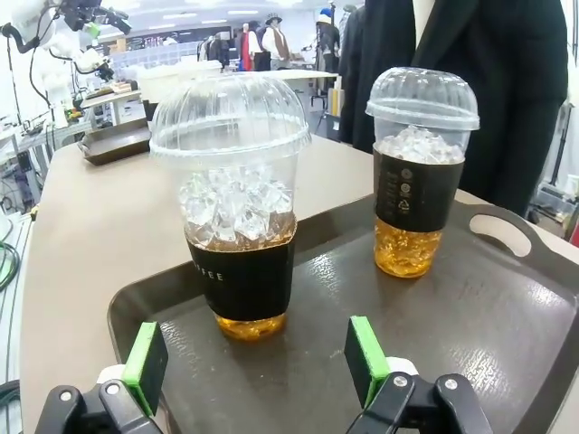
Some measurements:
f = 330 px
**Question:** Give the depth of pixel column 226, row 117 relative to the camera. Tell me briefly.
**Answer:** The camera depth at pixel column 226, row 117 is 0.148 metres.

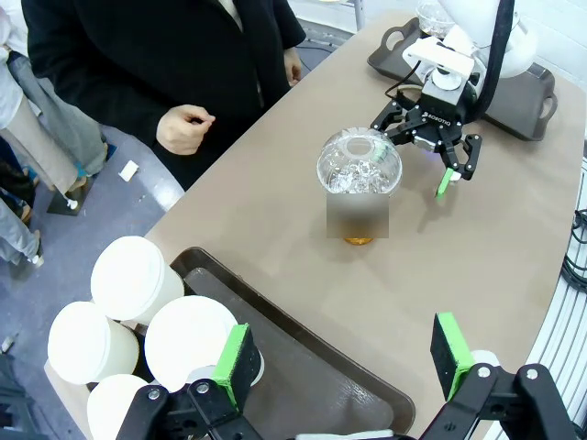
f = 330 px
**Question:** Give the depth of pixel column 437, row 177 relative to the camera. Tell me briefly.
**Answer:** The camera depth at pixel column 437, row 177 is 0.495 metres.

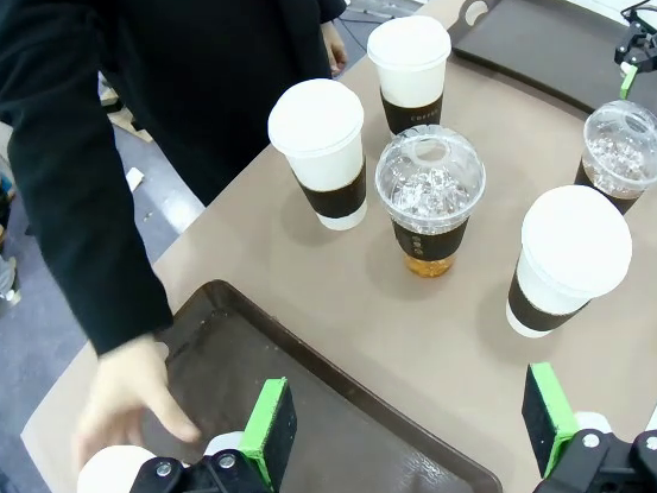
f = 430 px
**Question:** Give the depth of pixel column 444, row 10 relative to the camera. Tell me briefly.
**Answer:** The camera depth at pixel column 444, row 10 is 0.695 metres.

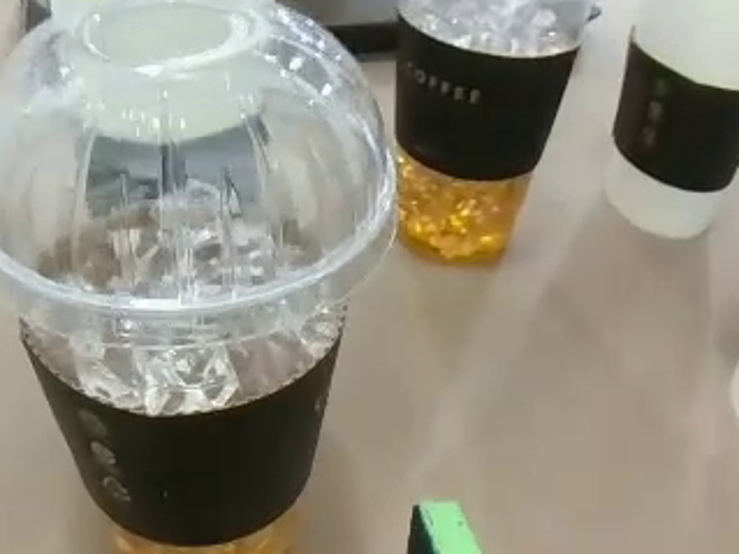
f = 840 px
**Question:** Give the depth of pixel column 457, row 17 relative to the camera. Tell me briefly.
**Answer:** The camera depth at pixel column 457, row 17 is 0.293 metres.

